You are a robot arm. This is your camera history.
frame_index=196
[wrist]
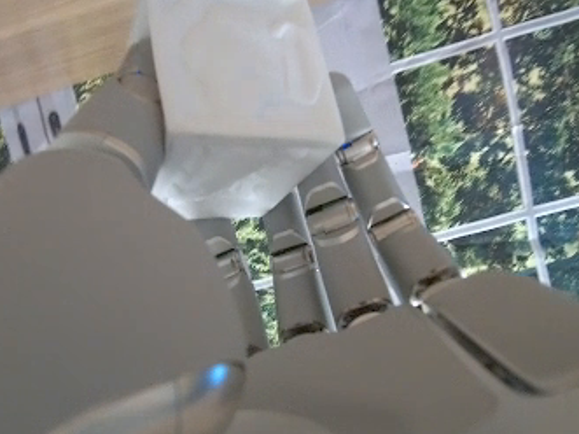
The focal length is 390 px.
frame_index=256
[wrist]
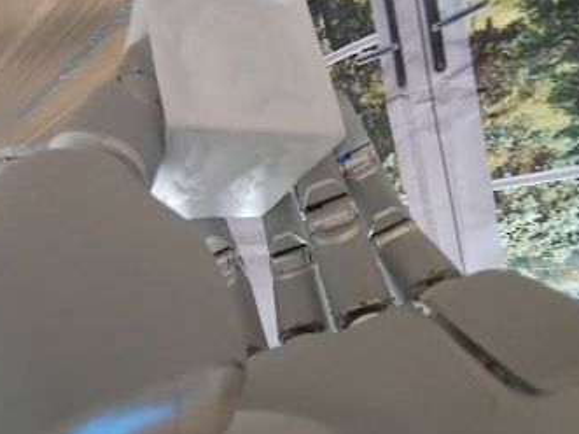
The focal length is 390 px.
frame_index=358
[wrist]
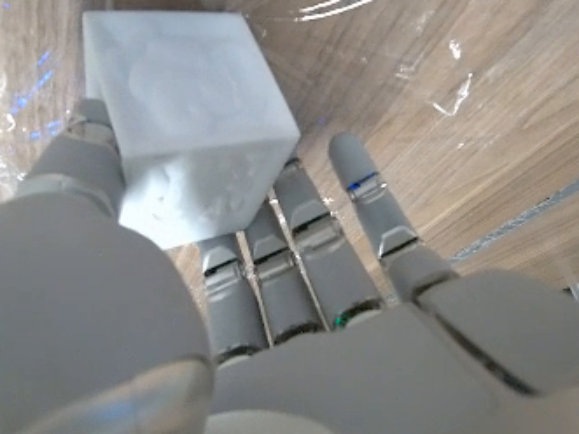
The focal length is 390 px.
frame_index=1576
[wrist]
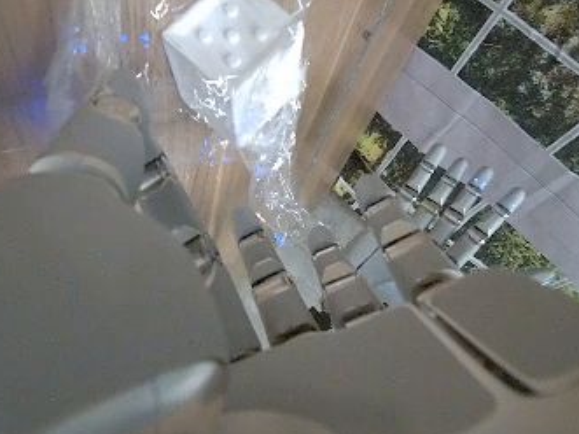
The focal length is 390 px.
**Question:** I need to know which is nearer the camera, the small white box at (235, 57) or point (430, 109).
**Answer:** The small white box at (235, 57)

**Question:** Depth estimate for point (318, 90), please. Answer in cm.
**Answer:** 46.5 cm

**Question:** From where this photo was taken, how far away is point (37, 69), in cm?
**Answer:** 15.3 cm

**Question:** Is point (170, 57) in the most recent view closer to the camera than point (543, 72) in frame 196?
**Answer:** Yes

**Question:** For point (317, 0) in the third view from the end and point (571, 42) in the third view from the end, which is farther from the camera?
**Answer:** Point (317, 0) in the third view from the end

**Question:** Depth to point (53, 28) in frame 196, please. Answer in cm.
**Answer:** 30.6 cm

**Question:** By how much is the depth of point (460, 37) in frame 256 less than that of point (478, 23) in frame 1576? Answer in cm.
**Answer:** 19.4 cm

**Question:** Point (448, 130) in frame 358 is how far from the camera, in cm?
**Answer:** 21.8 cm

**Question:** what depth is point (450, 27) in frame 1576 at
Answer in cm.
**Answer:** 69.7 cm

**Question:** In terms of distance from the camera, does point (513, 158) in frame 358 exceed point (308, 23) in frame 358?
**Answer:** Yes

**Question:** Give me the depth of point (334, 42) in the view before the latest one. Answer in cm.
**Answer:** 15.8 cm

